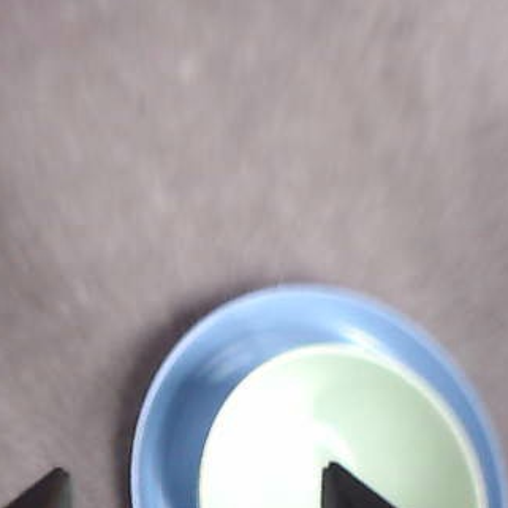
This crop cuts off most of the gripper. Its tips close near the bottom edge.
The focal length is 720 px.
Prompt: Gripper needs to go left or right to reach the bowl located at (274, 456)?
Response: The bowl located at (274, 456)? right.

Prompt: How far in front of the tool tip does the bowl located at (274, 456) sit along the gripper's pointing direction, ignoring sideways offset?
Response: It's 21.9 centimeters.

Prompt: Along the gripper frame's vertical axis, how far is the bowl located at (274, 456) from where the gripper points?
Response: You'd move 12.9 centimeters down.

